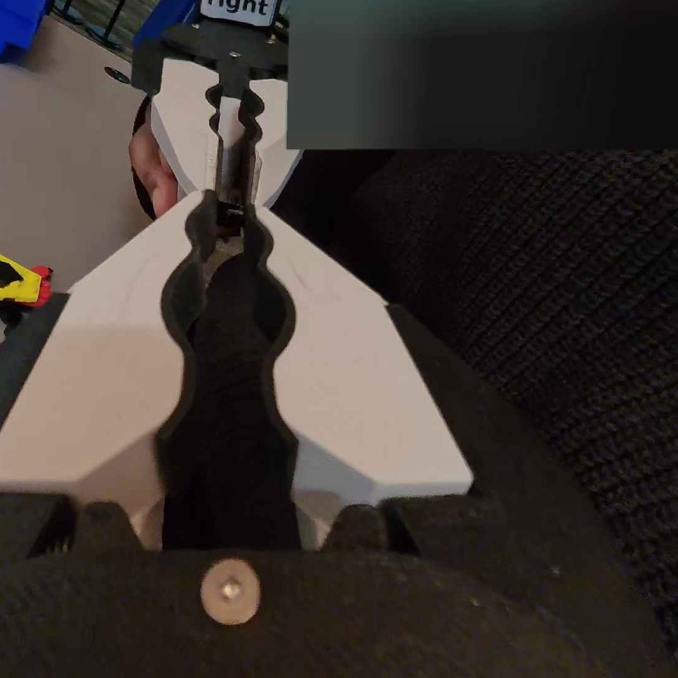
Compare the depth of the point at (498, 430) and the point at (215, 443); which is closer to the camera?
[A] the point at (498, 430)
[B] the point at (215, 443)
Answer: A
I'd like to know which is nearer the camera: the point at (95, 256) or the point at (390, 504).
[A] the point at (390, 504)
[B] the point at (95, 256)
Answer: A
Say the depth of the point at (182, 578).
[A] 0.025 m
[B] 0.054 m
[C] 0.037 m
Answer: B
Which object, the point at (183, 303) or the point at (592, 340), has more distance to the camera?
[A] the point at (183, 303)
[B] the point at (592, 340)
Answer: B
